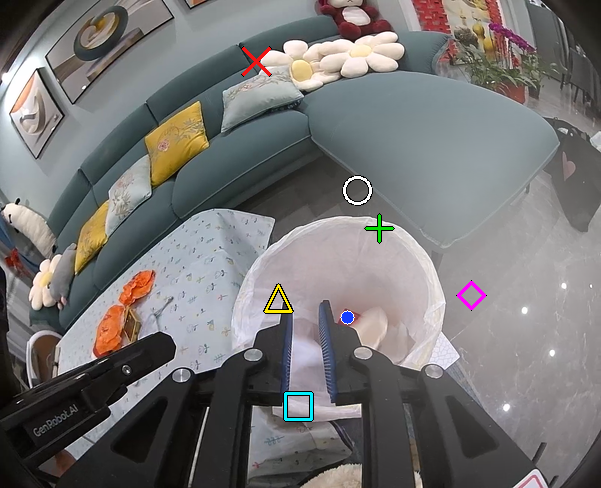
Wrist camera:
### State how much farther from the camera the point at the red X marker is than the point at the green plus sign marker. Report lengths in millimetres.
Measured from the camera, the point at the red X marker sits behind the point at the green plus sign marker by 804mm.

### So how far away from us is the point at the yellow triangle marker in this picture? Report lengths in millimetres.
The distance between the lens and the point at the yellow triangle marker is 338mm.

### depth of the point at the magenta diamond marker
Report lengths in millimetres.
Seen from the camera, the point at the magenta diamond marker lies at a depth of 573mm.

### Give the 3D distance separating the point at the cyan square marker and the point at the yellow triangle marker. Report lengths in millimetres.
The vector from the point at the cyan square marker to the point at the yellow triangle marker has a length of 174mm.

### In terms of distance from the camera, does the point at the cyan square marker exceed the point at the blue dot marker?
no

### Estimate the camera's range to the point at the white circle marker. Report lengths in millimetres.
As far as I can tell, the point at the white circle marker is 1023mm from the camera.

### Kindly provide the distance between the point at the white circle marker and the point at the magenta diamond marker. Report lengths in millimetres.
The distance separating the point at the white circle marker and the point at the magenta diamond marker is roughly 672mm.

